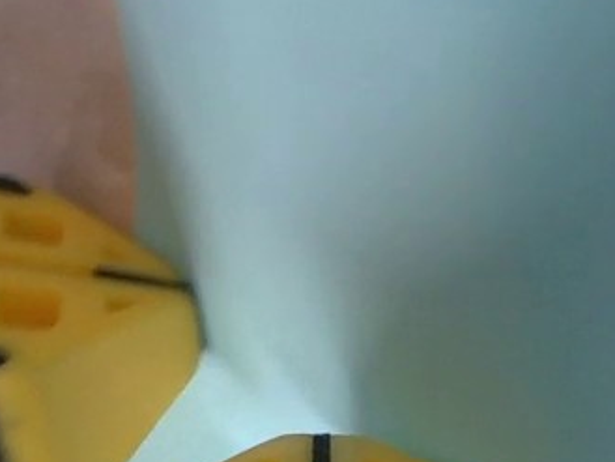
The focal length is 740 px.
The range from the camera to the point at (240, 137) is 0.114 meters.
Of the point at (509, 260) and the point at (53, 315), the more distant from the viewpoint is the point at (53, 315).
Ranking the point at (43, 144) and the point at (479, 122) by depth, the farther comes out as the point at (43, 144).
The estimated depth of the point at (286, 38) from the camera is 0.104 meters.
The depth of the point at (27, 268) is 0.113 meters.
The straight-line distance between the point at (43, 144) and the point at (53, 315) is 0.049 meters.
